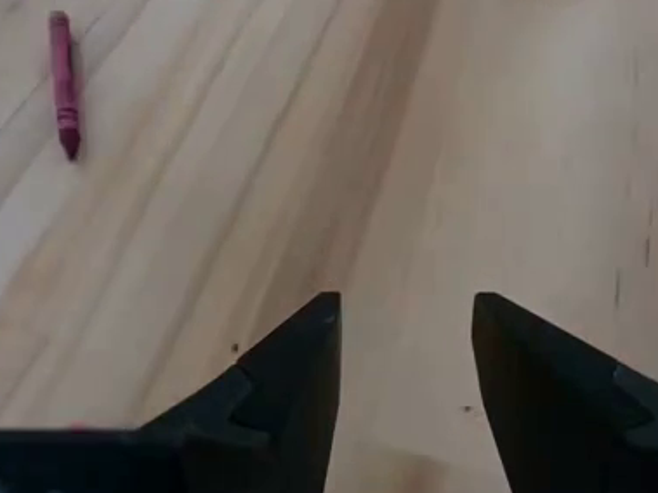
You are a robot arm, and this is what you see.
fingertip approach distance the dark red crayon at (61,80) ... 0.158 m
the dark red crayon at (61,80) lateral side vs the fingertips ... left
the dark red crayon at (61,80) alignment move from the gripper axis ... 0.146 m to the left / 0.031 m up
